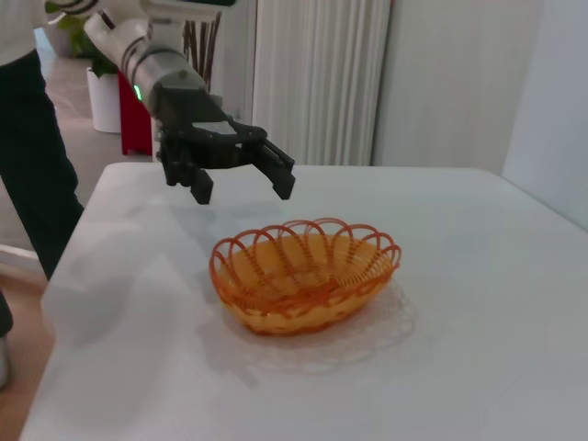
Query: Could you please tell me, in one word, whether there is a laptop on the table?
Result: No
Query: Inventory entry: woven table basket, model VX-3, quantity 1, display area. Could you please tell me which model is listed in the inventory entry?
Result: Model VX-3
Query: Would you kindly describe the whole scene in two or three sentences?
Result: An orange woven basket with a looped rim sits on a white tabletop, with a dark two-fingered gripper on a pale robot arm above it. Behind the table are a white ribbed surface and a plain pale wall. At the left, there is greenery in a white pot near something red, along with some dark shapes at the edge.
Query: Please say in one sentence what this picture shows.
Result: The picture shows a robot gripper above a white table that holds an orange woven basket.
Query: Checking: how far is the point at column 32, row 156 from my camera right now? Tell me briefly.
Result: Estimated at 4.1 ft.
